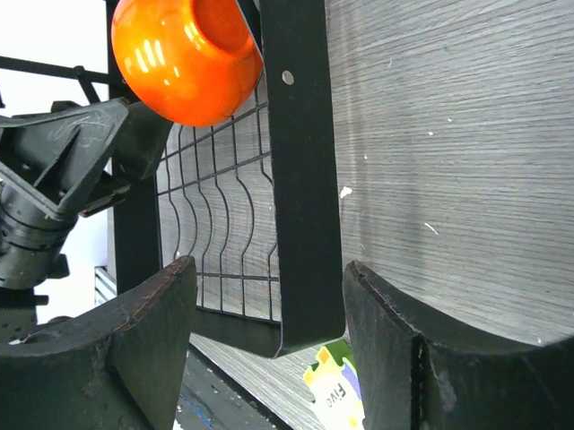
What's the camera depth reading for pixel column 189, row 154? (Unit: millimetres) Roughly is fine. Answer: approximately 432 millimeters
Depth estimate for pixel column 219, row 293, please. (Unit: millimetres) Roughly is fine. Answer: approximately 390 millimeters
am i right that pixel column 133, row 374 is further from camera than pixel column 524, row 193 Answer: no
distance from camera to pixel column 227, row 189? (Unit: millimetres) Roughly is fine. Answer: approximately 372 millimeters
Which is more close to camera, pixel column 134, row 157 or pixel column 380, row 354? Answer: pixel column 380, row 354
Tell me the distance between pixel column 380, row 354 and pixel column 134, row 157. (Unit: millimetres) Roughly is fine. Answer: approximately 278 millimeters
